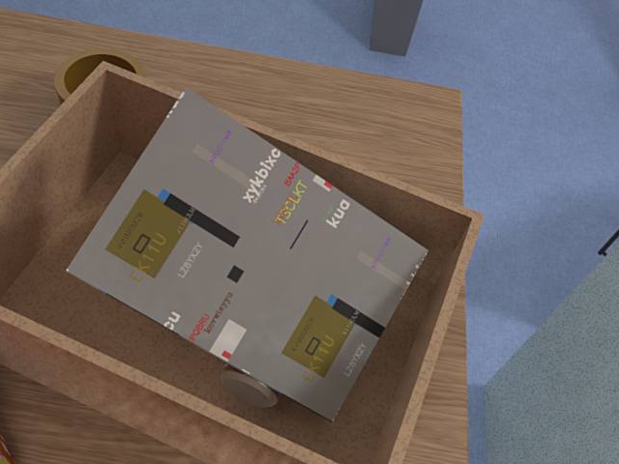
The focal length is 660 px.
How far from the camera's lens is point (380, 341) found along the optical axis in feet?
2.043

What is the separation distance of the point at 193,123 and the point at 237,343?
0.178m

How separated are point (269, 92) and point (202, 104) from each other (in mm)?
286

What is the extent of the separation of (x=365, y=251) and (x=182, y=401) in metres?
0.198

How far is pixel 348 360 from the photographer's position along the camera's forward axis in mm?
552

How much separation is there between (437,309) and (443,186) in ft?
0.789

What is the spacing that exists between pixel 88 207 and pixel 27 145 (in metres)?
0.123

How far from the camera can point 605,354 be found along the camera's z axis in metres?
1.058

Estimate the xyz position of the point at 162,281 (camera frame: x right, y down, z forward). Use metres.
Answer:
(-0.113, 0.039, 0.509)

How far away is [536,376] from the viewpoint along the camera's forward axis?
131.2 cm

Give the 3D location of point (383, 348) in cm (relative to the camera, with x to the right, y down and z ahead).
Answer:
(7.0, 11.0, 61.9)

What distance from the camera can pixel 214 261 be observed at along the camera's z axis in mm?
520

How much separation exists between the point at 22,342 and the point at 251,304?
17.3cm

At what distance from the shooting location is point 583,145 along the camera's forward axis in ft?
6.951

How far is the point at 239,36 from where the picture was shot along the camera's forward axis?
2207 mm

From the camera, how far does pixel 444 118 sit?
31.70 inches

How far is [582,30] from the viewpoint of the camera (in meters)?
2.461

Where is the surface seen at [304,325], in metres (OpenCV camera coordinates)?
(-0.004, 0.077, 0.541)
